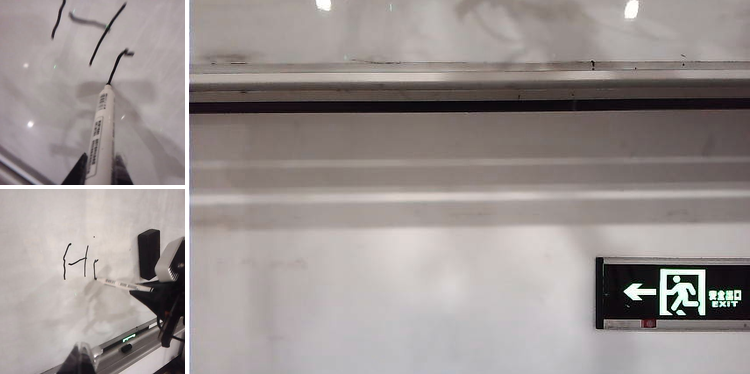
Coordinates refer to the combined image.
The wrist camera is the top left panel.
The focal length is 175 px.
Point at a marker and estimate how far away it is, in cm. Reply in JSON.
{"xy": [102, 127], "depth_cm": 10.8}
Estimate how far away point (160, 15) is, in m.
0.142
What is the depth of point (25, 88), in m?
0.218
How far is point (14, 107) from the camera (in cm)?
23.9
